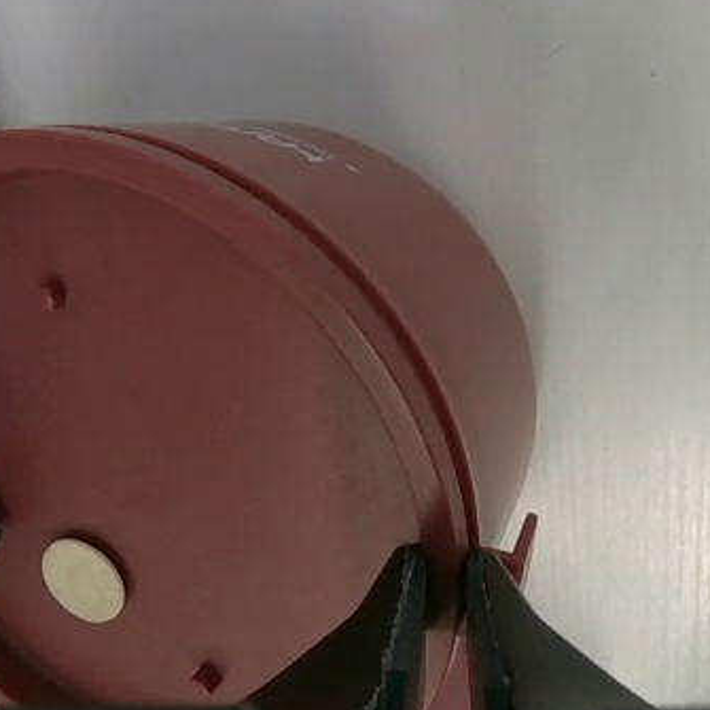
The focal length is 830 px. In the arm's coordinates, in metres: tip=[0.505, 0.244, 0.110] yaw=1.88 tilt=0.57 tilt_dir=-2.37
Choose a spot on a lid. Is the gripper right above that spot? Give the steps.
Lid: at (73, 331)
Where the gripper would land: (486, 498)
Error right in the image ~ -0.072 m
Error up in the image ~ 0.039 m
Image right, in the arm's axes = (cos(yaw), sin(yaw)) = (cos(1.88), sin(1.88)) = (-0.304, 0.953)
Image up, in the arm's axes = (-sin(yaw), cos(yaw)) = (-0.953, -0.304)
Move = error right * image right + error up * image up = -0.072 * (-0.304, 0.953) + 0.039 * (-0.953, -0.304) = (-0.015, -0.080) m
Goal = tip + move = (0.505, 0.244) + (-0.015, -0.080) = (0.490, 0.164) m
Distance to move = sqrt((-0.015)**2 + (-0.080)**2) = 0.081 m
Lined up (within 0.02 m)? 0.081 >= 0.02, so no
